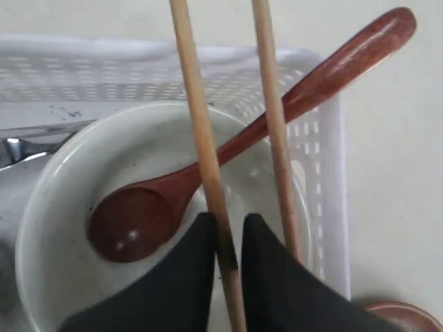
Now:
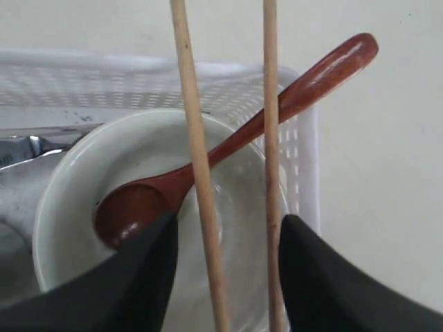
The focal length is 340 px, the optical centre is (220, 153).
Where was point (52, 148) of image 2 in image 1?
[36, 151]
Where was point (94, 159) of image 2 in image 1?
[84, 162]
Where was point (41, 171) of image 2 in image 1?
[26, 175]
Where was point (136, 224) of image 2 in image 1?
[135, 232]
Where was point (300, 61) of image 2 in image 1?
[310, 46]
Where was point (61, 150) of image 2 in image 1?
[45, 153]
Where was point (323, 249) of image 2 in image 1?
on the gripper
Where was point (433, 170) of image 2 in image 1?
out of view
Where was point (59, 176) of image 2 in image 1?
[43, 183]
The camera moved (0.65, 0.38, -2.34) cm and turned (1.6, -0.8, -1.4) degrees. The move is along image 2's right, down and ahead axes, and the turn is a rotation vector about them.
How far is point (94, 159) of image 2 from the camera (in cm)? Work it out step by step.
Same point in image 1: (84, 162)
Lens distortion: small
Without the rotation = (84, 162) rotated by (-1.6, 0.8, 1.4) degrees = (89, 168)
Disparity in y = 168 - 159 = 9 px, too small to triangulate
Depth by eye: about 18.6 cm
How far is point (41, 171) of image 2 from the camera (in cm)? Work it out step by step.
Same point in image 1: (26, 175)
Lens distortion: small
Without the rotation = (26, 175) rotated by (-1.6, 0.8, 1.4) degrees = (31, 180)
Disparity in x = 31 - 41 = -10 px
Pixels from centre = 31 - 220 = -189 px
Depth = (focal length * move right - pixels from centre * move ahead) / disparity = (340 * 0.65 - (-189) * (-2.34)) / (-10) = (221 - 442.26) / (-10) = -221.26 / (-10) = 22.1 cm
